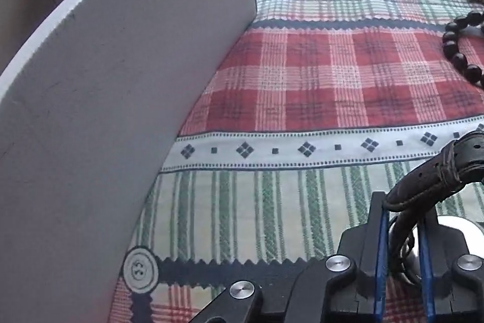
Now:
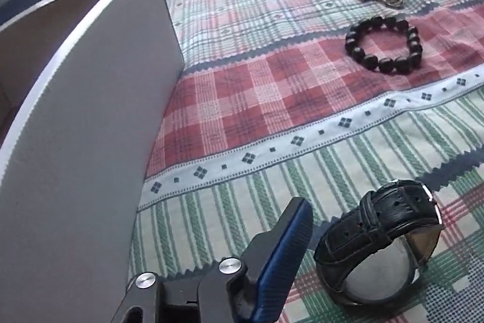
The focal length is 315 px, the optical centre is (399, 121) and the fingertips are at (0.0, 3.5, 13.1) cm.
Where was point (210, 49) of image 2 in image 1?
[289, 6]
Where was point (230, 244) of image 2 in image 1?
[260, 246]
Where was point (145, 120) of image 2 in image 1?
[196, 67]
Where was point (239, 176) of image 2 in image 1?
[290, 168]
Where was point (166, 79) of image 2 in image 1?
[231, 26]
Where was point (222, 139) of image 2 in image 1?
[281, 116]
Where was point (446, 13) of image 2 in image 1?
out of view
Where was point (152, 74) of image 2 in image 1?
[217, 16]
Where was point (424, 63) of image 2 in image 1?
out of view
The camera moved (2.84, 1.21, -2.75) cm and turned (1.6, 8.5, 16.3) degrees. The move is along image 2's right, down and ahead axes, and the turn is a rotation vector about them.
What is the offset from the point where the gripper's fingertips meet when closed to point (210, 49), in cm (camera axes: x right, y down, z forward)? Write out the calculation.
In image 1: (289, 6)
Lens distortion: too large to triangulate
Estimated depth ≈ 23.4 cm
Right of the camera ≈ -16.6 cm
Down from the camera ≈ -6.4 cm
Offset = (right, down, depth) - fingertips = (-16.6, -6.4, 23.4) - (0.0, 3.5, 13.1) = (-16.6, -9.9, 10.3) cm
If I closed now, would that point be between the fingertips? no
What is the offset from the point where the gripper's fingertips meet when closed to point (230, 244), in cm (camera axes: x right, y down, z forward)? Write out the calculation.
In image 1: (260, 246)
Lens distortion: noticeable, but triangulation still works here
Without the rotation = (260, 246) rotated by (-1.6, -8.5, -16.3) degrees = (245, 310)
Shift in y = 310 - 244 = 66 px
Pixels from centre = 310 - 121 = 189 px
Depth = (focal length × move down - pixels from centre × move ahead) / shift = (315 × 1.21 - 189 × (-2.75)) / 66 = (381.15 - (-519.75)) / 66 = 900.9 / 66 = 13.7 cm
Right of the camera ≈ -8.8 cm
Down from the camera ≈ 6.4 cm
Offset = (right, down, depth) - fingertips = (-8.8, 6.4, 13.7) - (0.0, 3.5, 13.1) = (-8.8, 2.9, 0.6) cm
If I closed now, would that point be between the fingertips? no
